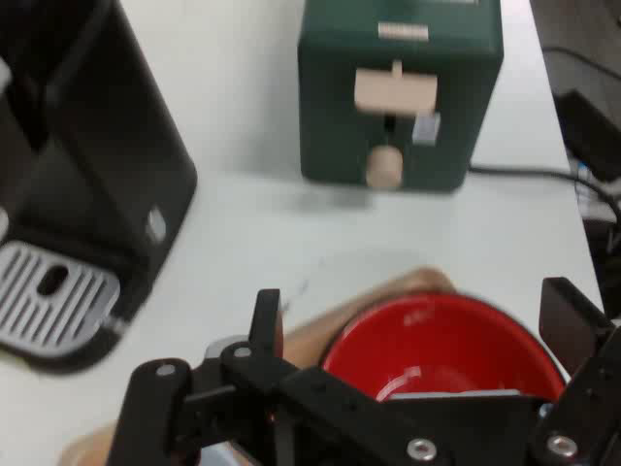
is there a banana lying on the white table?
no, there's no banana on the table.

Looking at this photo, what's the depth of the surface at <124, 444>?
4.1 inches

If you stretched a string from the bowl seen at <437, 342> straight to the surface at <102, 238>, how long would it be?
9.8 inches

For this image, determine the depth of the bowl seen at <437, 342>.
15.9 inches

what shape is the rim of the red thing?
its rim is round.

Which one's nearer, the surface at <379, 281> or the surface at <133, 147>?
The surface at <133, 147>

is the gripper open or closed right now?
it's open

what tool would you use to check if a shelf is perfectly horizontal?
a spirit level

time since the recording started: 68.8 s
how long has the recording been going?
it's been going for 68.8 seconds.

